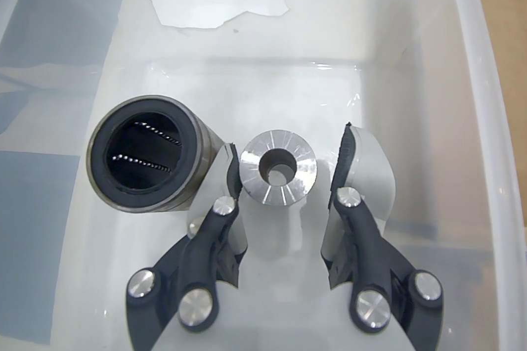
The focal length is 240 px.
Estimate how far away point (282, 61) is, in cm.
18.4
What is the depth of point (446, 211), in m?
0.088
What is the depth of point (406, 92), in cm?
12.5
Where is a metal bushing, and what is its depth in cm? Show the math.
Position in the image: (266, 157)
Opposite edges: (240, 166), (316, 169)
Apparent size = √((316 − 240)² + (169 − 166)²) = 76 px
Real size ≈ 3.7 cm
Distance = focal length × real size ÷ apparent size = 240 × 3.7 ÷ 76 = 11.7 cm
